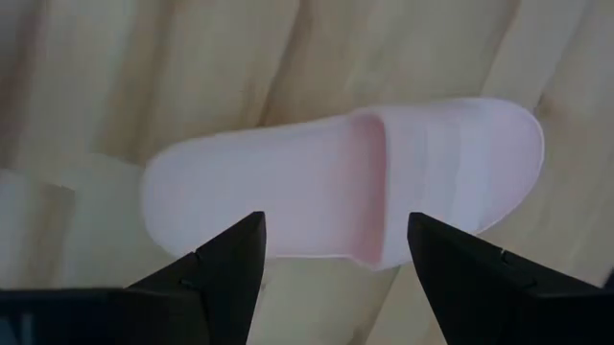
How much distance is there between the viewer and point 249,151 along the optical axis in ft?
0.597

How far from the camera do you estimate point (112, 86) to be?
18.9cm

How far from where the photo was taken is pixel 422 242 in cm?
9.4

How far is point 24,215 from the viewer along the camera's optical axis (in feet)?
0.638

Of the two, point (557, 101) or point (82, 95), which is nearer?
point (82, 95)

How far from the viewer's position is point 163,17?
0.609 ft

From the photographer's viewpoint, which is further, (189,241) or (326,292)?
(326,292)

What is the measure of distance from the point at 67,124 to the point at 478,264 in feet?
0.745

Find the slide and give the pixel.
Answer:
[346, 188]

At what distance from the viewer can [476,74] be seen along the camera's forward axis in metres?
0.218

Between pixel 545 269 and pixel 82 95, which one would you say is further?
pixel 82 95

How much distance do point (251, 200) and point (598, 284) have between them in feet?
0.994

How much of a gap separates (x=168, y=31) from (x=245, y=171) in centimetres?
9.8

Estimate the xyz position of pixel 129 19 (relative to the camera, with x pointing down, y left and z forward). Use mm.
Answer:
(-93, 107, 183)

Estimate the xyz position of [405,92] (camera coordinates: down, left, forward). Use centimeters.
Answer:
(-5.7, -6.6, 21.3)

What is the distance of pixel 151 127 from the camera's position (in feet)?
0.641

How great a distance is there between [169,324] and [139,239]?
184mm

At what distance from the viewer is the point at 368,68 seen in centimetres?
20.7
